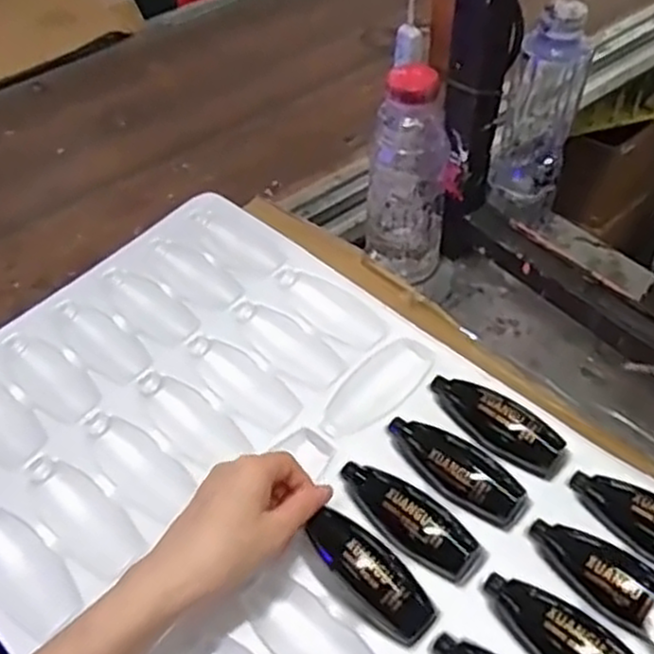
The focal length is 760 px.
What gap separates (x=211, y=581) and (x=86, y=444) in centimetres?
18.9

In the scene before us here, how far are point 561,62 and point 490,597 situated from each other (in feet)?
1.293

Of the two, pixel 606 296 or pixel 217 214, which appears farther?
pixel 217 214

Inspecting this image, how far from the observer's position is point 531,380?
0.614 metres

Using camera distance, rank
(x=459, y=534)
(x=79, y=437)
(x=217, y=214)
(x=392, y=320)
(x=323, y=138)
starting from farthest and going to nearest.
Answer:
(x=323, y=138)
(x=217, y=214)
(x=392, y=320)
(x=79, y=437)
(x=459, y=534)

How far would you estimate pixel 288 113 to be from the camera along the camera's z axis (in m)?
0.994

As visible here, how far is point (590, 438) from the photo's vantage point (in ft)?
1.817

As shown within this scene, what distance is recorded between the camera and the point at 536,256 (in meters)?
0.638

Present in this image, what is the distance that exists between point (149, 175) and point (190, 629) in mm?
590

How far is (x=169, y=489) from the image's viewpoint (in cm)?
54.3

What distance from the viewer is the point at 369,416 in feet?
1.885

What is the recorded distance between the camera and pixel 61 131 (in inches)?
38.59

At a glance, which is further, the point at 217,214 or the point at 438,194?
the point at 217,214

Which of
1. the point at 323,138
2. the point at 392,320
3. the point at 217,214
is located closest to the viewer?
the point at 392,320

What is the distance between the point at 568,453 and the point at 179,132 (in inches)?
25.34

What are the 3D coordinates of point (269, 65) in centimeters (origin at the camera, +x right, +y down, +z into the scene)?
(-8.3, -37.1, 105.0)

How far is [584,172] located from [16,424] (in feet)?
3.599

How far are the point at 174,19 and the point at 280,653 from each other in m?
0.997

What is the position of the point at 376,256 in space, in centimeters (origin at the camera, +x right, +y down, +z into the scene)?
(4.5, -6.8, 70.9)

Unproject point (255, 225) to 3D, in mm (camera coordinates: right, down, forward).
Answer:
(-68, -96, 702)

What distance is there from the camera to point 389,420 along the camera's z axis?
570 millimetres

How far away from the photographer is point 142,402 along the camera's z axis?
0.590 metres
